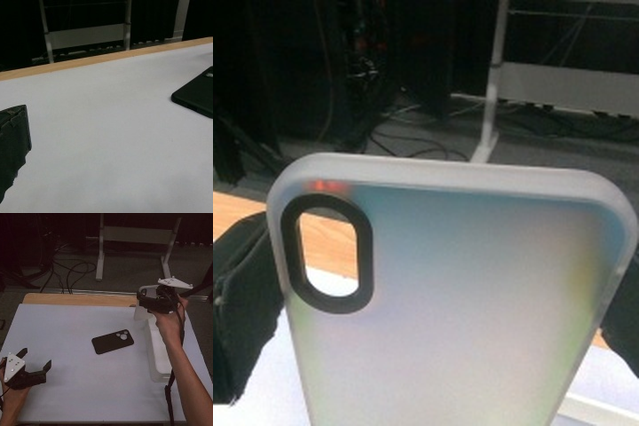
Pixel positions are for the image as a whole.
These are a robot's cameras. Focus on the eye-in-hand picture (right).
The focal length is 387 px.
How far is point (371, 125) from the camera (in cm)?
184.8
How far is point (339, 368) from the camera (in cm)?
9.2
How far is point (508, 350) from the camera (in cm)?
8.6
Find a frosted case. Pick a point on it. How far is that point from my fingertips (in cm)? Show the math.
Where the fingertips would meet: pixel (423, 241), depth ~ 11.2 cm
Frosted case: pixel (462, 300), depth ~ 8.0 cm
Ahead = object depth - fingertip depth = 8.0 - 11.2 = -3.2 cm
Right of the fingertips ~ 0.5 cm
Down from the fingertips ~ 1.0 cm
Distance = sqrt(ahead**2 + right**2 + down**2) = sqrt((-3.2)**2 + 0.5**2 + 1.0**2) = 3.4 cm
